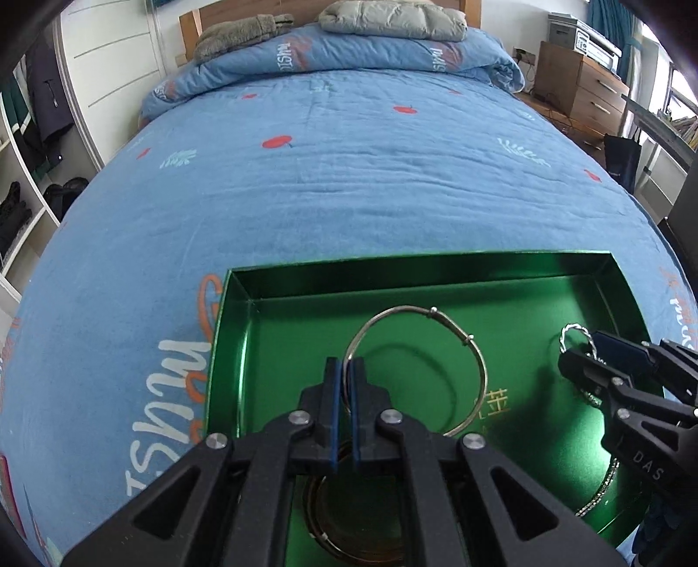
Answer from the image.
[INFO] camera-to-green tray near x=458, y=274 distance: 6.2 inches
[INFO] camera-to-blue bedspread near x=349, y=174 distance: 10.2 inches
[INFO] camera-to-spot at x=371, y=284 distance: 6.4 inches
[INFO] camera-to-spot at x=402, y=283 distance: 6.4 inches
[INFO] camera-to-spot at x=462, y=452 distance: 2.4 inches
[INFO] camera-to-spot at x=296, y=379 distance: 5.6 inches
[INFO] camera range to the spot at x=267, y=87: 23.2 inches
